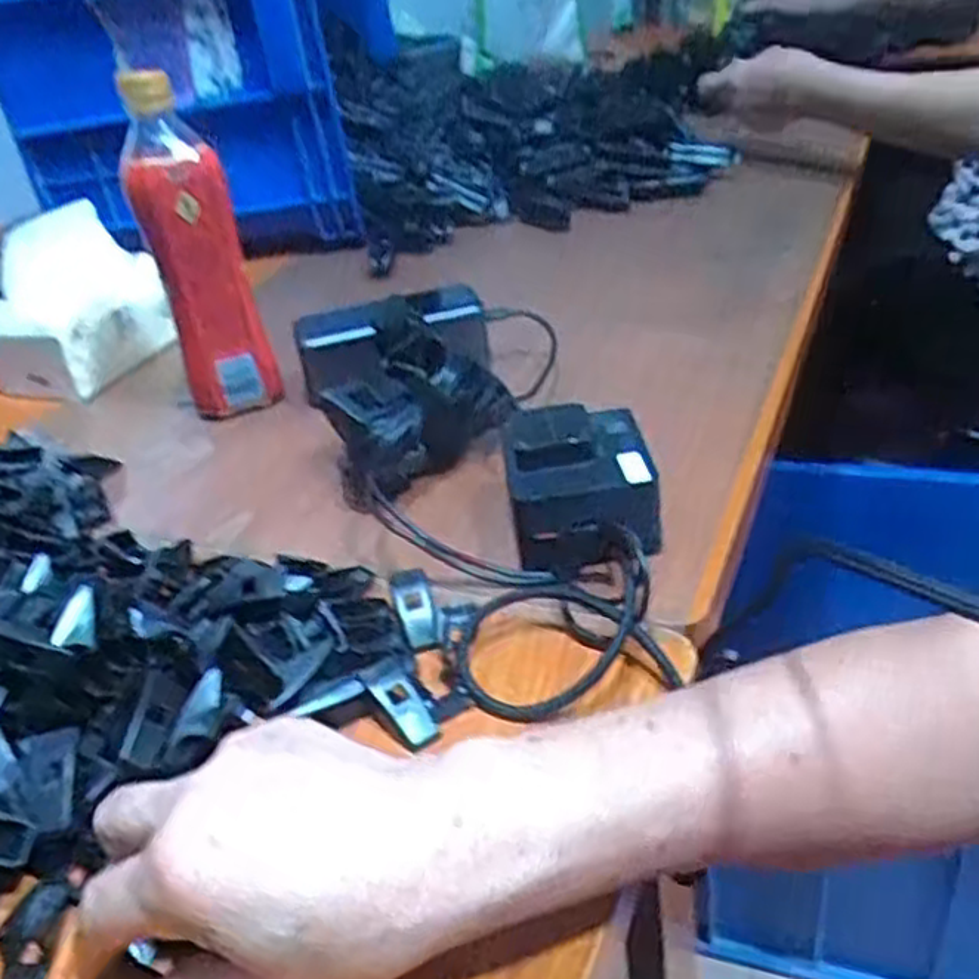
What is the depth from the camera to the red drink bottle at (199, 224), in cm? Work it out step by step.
Edges: (135, 70), (251, 410)
Actual size across the line of sight ≈ 23.3 cm
Apparent size = √((251 - 135)² + (410 - 70)²) = 359 px
Focal length ≈ 950 px
Depth = focal length · actual size / apparent size = 950 · 23.3 / 359 = 61.7 cm
